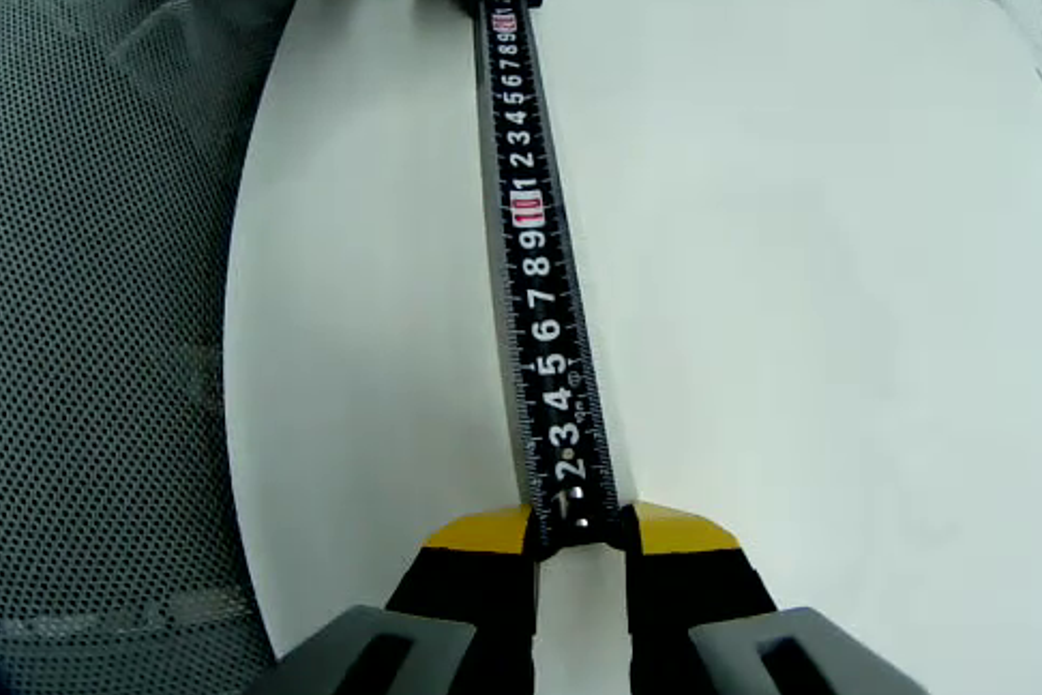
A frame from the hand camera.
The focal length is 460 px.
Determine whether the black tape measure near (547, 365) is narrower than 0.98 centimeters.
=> no
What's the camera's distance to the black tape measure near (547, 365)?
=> around 12.6 centimeters
